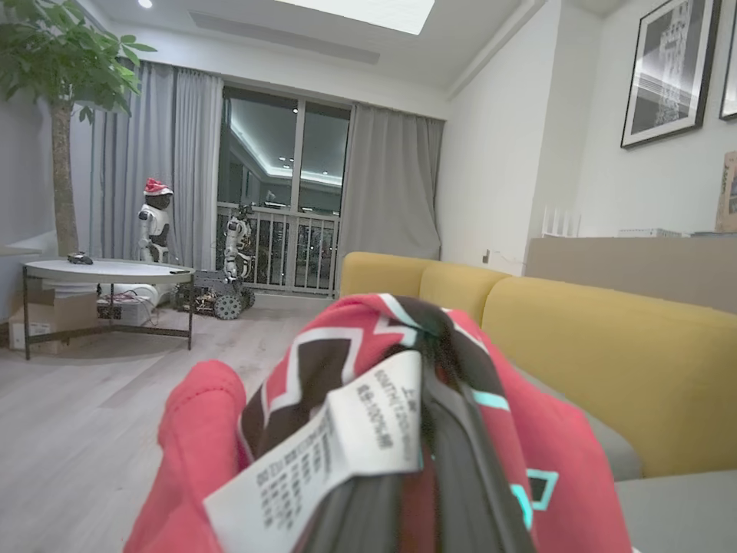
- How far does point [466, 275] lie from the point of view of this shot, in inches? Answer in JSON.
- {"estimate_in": 84.8}
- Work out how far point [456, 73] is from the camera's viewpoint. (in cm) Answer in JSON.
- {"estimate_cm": 351.8}
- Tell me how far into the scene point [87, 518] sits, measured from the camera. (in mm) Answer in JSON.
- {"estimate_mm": 1014}
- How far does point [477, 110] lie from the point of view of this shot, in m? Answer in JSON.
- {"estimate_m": 3.131}
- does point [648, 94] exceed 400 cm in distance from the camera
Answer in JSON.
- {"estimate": false}
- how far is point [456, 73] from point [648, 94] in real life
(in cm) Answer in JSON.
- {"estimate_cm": 214.5}
